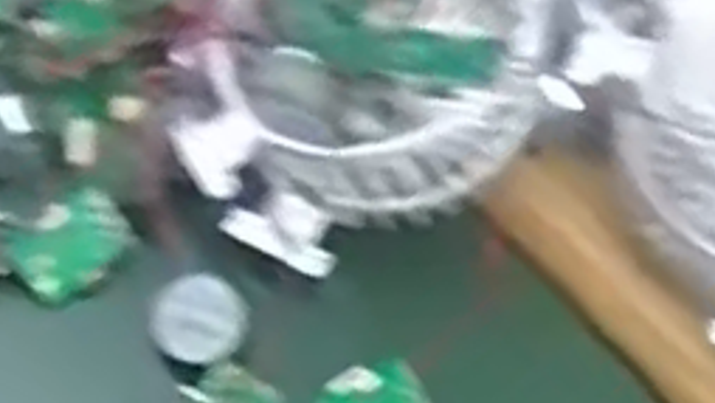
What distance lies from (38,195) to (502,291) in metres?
0.130

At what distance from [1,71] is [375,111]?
0.108 metres

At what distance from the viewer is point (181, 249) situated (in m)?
0.438

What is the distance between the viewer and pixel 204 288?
16.67 inches

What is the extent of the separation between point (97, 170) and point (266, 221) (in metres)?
0.049

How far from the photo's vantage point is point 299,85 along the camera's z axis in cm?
43.9

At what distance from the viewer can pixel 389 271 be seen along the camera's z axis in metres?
0.436

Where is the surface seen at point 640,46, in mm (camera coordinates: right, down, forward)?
(77, -42, 446)

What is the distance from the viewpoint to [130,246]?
43.5 centimetres

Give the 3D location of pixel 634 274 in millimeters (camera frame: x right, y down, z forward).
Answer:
(77, 21, 452)

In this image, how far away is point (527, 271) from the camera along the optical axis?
43.6 cm

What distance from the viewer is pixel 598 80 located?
43.5 centimetres

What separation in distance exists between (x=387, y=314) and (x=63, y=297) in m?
0.089

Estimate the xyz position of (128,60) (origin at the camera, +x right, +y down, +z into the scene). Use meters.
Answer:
(-0.064, -0.039, 0.438)

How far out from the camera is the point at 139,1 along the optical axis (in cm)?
43.8

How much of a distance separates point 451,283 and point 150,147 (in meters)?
0.091

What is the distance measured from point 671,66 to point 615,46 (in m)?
0.016

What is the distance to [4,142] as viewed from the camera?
43.6cm
